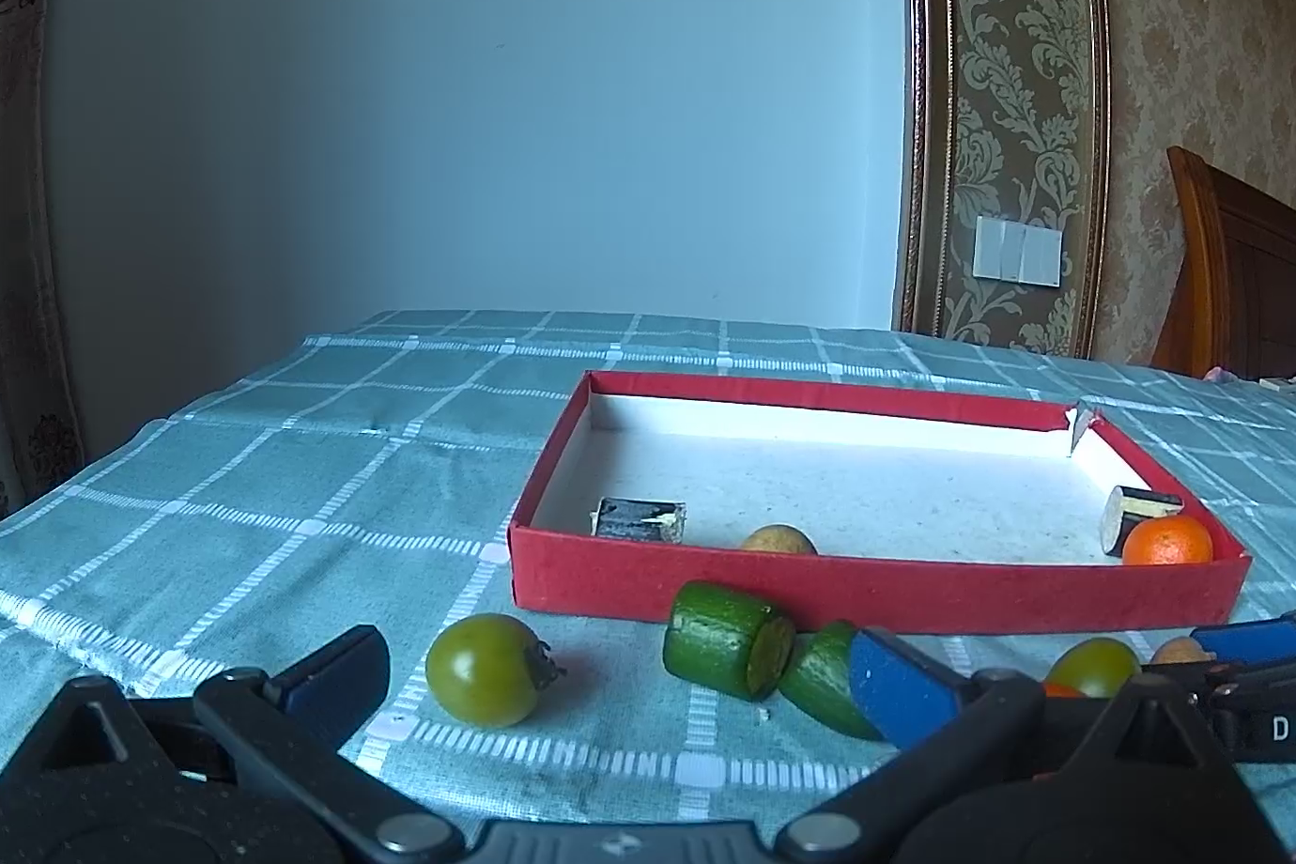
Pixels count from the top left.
Which way the shallow red box at (961, 483) moves to reach the green tomato at (491, 665), left or right in the image: left.
To sit at the horizontal centre of the frame, the orange fruit at (1175, 538) should move left.
The answer for where the shallow red box at (961, 483) is vertically in the image relative to the green tomato at (491, 665) is up.
the orange fruit at (1175, 538) is the destination; in depth from the camera, the shallow red box at (961, 483) goes closer
With the shallow red box at (961, 483) as reference, camera depth of the green tomato at (491, 665): closer.
